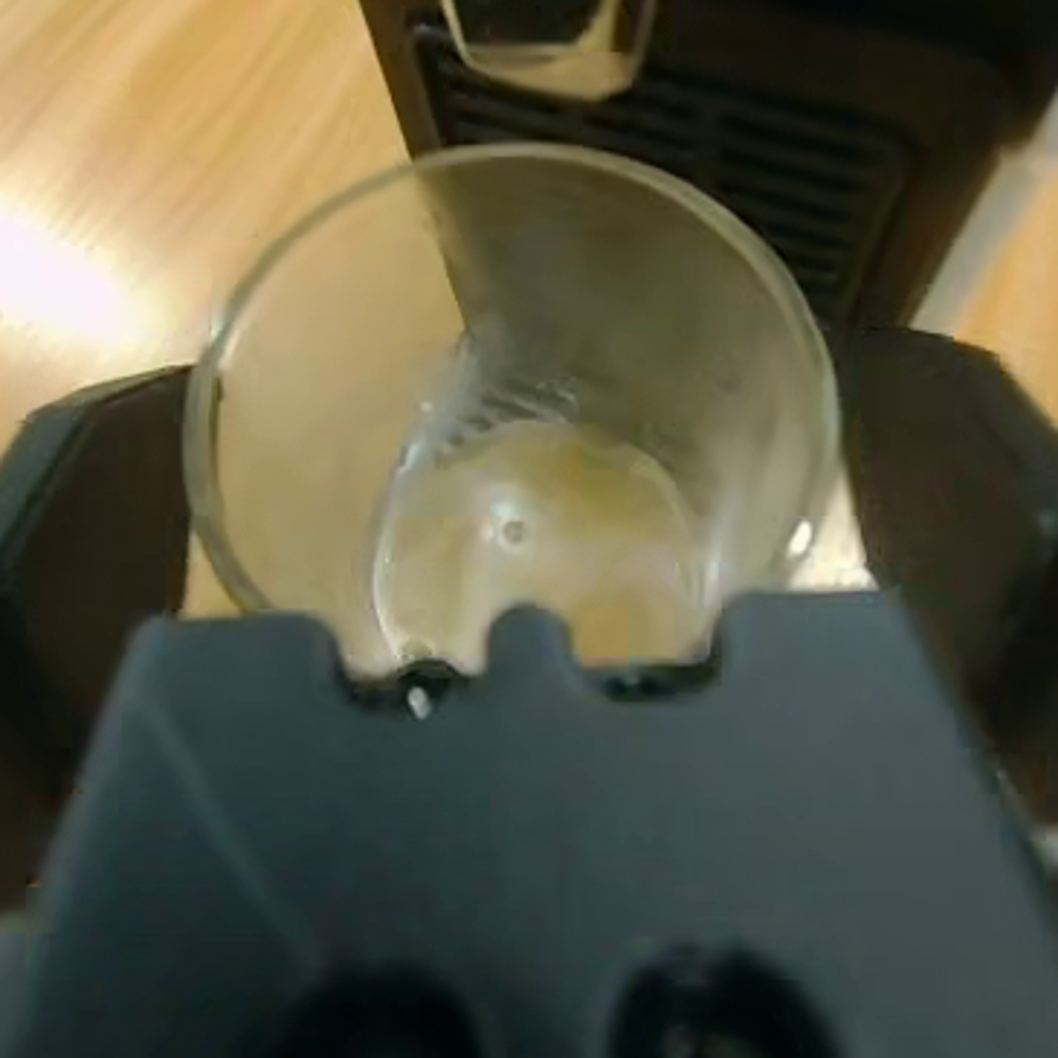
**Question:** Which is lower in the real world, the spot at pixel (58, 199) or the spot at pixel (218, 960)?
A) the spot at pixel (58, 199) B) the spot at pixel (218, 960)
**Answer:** A

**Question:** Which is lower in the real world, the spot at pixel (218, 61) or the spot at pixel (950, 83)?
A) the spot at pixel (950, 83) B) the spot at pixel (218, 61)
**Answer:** B

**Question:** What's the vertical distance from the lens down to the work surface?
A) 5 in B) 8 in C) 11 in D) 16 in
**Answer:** B

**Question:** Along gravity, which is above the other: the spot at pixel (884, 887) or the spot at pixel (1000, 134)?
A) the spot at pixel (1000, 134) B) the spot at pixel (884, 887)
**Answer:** B

